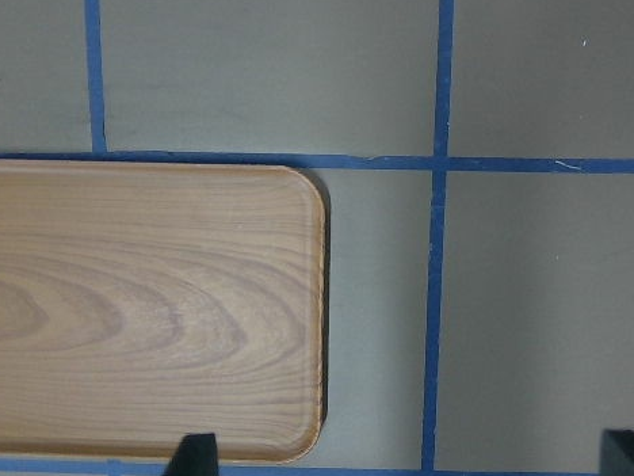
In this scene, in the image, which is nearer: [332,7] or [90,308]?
[332,7]

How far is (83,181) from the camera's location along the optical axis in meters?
0.463

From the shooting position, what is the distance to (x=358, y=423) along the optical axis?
483 millimetres

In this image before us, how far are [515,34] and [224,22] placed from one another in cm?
20.2

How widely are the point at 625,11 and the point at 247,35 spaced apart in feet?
0.856

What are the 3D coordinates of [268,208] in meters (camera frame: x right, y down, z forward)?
(-0.035, -0.022, 0.456)

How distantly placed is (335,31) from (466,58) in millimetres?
93

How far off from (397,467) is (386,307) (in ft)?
0.420

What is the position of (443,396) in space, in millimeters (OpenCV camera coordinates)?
(96, 120, 474)

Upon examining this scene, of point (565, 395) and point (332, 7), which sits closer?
point (332, 7)

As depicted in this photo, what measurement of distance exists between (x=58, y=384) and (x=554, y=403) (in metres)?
0.376

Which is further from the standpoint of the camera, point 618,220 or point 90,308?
point 90,308

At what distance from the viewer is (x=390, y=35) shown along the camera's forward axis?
1.410 ft

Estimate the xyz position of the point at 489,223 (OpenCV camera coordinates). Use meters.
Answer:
(0.125, -0.011, 0.448)

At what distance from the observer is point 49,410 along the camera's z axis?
19.58 inches

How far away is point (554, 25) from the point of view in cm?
42.0

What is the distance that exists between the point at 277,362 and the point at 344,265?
0.090 metres

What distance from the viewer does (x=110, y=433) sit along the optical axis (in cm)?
49.7

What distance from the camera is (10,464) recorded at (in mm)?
509

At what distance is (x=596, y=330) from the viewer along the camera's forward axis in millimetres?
456

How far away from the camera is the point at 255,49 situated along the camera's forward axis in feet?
1.440
